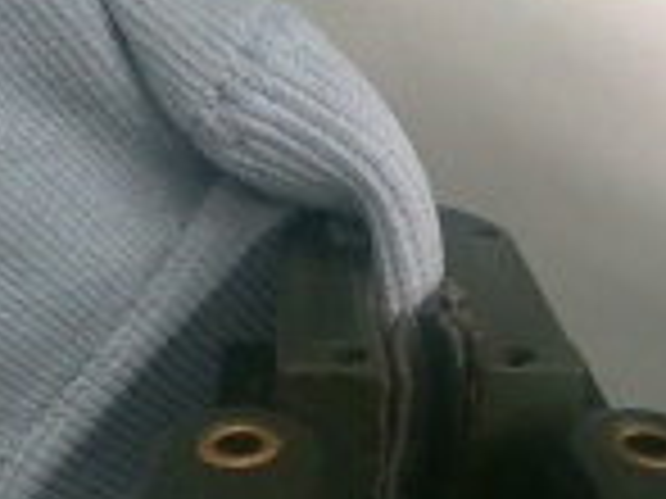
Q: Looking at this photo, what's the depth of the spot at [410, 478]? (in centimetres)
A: 8.9
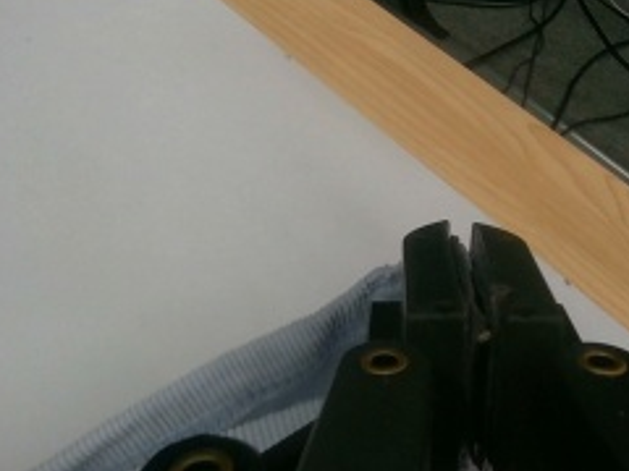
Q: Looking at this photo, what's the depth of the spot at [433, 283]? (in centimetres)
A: 8.9
